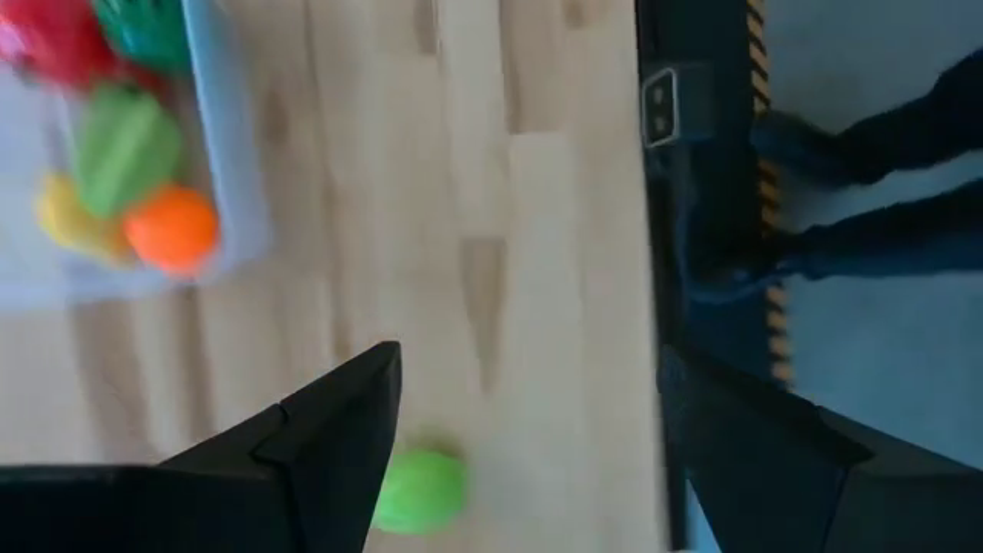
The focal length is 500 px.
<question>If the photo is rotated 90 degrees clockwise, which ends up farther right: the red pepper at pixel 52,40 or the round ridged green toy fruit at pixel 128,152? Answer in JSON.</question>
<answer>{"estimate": "the red pepper"}</answer>
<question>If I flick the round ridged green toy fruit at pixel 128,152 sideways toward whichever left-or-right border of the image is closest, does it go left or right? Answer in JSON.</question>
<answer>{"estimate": "left"}</answer>
